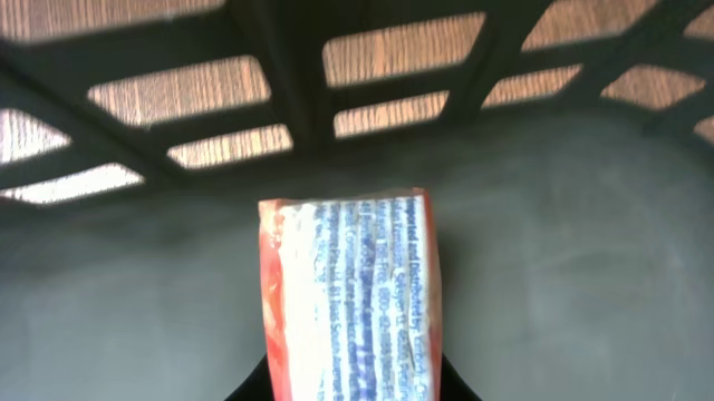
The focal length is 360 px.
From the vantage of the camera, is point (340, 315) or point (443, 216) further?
point (443, 216)

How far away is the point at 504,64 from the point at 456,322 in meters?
0.068

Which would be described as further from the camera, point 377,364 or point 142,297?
point 142,297

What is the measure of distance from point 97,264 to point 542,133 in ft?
0.428

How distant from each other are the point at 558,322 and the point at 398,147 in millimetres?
67

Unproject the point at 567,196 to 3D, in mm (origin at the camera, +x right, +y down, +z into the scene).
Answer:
(61, -1, 104)

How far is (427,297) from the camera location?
68mm

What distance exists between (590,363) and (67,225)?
5.89 inches

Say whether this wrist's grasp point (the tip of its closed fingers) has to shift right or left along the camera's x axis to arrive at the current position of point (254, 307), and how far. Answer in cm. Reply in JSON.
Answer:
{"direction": "left", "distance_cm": 2.8}

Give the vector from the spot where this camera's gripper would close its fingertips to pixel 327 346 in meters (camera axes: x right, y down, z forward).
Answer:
(-0.004, -0.007, -0.030)

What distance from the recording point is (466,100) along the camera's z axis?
0.084 metres

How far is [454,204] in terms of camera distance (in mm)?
104

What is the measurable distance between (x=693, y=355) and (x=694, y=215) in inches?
1.52

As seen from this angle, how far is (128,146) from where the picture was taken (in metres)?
0.069

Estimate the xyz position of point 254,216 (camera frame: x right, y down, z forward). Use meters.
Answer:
(-0.029, 0.004, 0.102)

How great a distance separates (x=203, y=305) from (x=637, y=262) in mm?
123

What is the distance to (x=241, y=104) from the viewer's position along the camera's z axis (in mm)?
67

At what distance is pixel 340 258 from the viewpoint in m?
0.069

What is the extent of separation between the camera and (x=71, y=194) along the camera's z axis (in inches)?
3.51

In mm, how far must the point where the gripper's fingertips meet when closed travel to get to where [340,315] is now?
32

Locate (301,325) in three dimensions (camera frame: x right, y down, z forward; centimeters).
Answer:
(-1.0, 2.3, 6.6)

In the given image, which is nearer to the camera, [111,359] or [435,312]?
[435,312]

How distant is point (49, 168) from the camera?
0.070 m

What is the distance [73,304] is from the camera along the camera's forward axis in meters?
0.100
